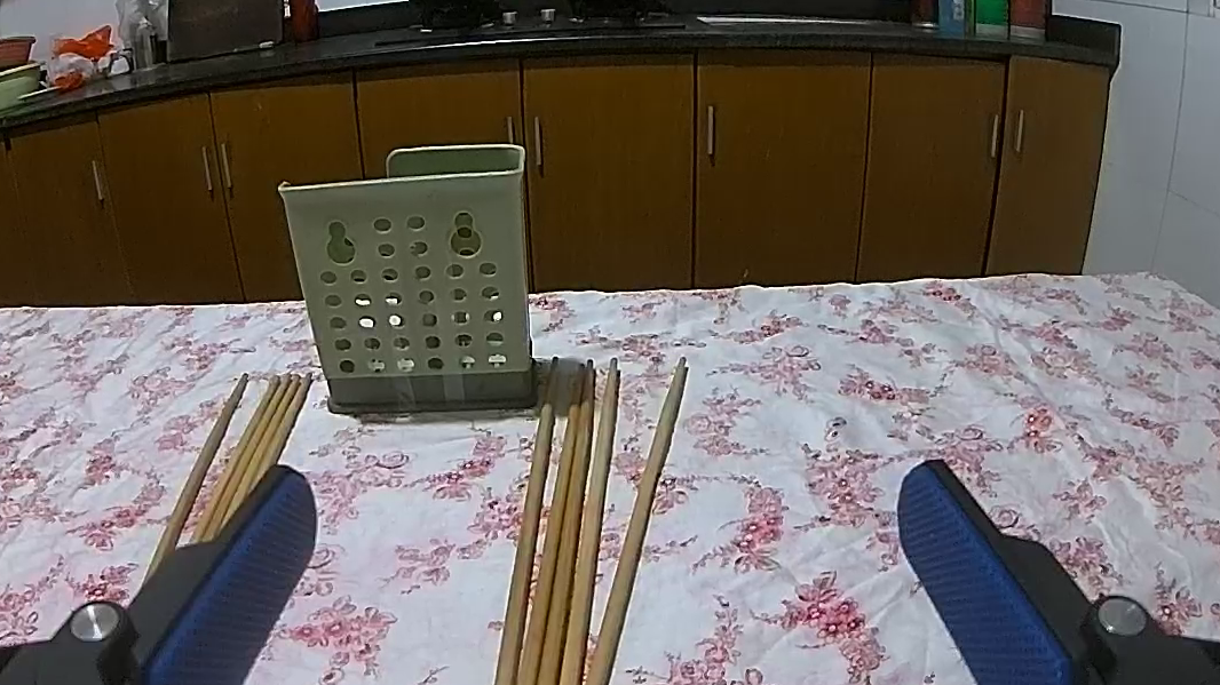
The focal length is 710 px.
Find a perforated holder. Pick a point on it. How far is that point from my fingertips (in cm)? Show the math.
Where the fingertips would meet: at (615, 471), depth ≈ 12.9 cm
Perforated holder: at (408, 261), depth ≈ 37.0 cm
Forward = object depth − fingertip depth = 37.0 − 12.9 = 24.1 cm
Right of the fingertips ≈ -11.0 cm
Down from the fingertips ≈ -4.5 cm
Distance = √(forward² + right² + down²) = √(24.1² + (-11.0)² + (-4.5)²) = 26.9 cm
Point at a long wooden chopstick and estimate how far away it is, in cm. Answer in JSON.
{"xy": [611, 380], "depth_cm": 42.8}
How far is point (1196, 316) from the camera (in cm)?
49.0
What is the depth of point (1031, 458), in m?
0.34
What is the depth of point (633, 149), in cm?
155.9
